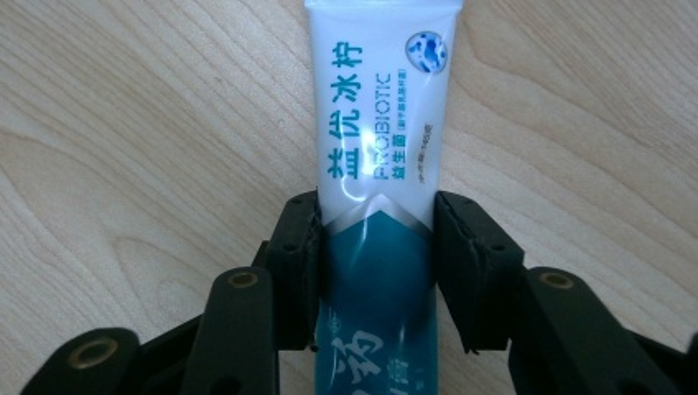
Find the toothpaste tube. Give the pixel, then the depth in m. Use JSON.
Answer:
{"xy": [379, 165], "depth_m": 0.081}

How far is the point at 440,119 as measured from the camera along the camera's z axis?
0.085 m

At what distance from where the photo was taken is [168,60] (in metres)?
0.114

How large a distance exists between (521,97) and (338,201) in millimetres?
72

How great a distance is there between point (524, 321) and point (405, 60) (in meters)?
0.059

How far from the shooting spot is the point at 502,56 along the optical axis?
11.2cm

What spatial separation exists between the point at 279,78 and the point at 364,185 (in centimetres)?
5.4

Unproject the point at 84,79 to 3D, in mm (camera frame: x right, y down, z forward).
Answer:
(-85, -38, 114)

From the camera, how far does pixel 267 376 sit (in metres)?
0.047

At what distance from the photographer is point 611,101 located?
112mm

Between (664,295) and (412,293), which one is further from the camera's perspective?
(664,295)

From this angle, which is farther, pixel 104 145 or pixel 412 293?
pixel 104 145

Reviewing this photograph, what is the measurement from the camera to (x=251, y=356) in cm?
5.0

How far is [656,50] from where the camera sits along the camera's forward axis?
0.367ft

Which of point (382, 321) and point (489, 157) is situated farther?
point (489, 157)

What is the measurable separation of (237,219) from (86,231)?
4.8 cm

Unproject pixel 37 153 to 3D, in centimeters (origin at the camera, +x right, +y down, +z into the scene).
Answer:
(-9.9, -1.4, 11.3)

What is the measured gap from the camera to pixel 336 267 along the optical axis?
3.23 inches
